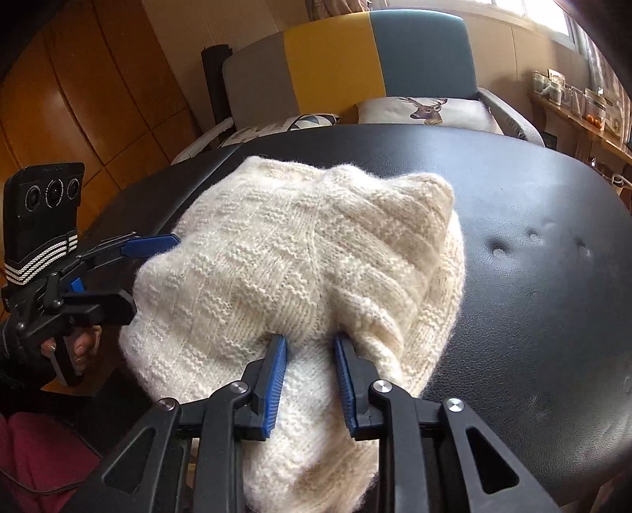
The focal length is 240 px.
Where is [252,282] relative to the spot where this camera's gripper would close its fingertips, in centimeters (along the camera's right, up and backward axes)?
(-3.5, 3.2, -0.9)

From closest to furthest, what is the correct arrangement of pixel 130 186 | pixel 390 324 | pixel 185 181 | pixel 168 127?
1. pixel 390 324
2. pixel 185 181
3. pixel 130 186
4. pixel 168 127

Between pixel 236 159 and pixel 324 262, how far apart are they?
488mm

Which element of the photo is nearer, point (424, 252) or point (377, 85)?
point (424, 252)

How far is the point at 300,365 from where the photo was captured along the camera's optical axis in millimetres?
119

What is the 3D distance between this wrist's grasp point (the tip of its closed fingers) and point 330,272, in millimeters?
39

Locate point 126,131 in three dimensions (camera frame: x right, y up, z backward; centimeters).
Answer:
(-103.6, 81.0, -90.1)

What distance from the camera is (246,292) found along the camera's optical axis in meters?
0.137

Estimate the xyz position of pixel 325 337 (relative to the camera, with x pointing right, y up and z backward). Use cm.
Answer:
(0.7, -3.3, -12.4)

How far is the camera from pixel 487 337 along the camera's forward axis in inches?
5.85

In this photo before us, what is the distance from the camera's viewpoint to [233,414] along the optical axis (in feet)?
0.222

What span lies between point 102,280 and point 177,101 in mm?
1479

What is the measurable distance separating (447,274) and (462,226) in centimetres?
11.2

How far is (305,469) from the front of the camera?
83 millimetres

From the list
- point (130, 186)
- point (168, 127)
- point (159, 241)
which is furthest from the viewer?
point (168, 127)

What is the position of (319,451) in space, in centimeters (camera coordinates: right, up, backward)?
(0.4, -7.9, -8.9)

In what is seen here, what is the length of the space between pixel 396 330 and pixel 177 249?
0.566ft

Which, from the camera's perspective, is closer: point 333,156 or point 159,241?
point 159,241

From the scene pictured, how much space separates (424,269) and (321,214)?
0.073 meters

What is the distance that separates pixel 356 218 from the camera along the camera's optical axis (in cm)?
14.5

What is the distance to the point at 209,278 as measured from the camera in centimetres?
14.8

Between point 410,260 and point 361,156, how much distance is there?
0.937 feet

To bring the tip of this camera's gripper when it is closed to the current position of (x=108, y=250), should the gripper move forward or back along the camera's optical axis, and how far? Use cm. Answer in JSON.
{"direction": "forward", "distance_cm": 4.1}

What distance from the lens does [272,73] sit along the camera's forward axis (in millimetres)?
794

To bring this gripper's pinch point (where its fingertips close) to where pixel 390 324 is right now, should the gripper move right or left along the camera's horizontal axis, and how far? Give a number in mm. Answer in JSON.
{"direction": "right", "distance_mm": 39}

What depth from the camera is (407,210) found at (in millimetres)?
137

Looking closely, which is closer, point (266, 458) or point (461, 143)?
point (266, 458)
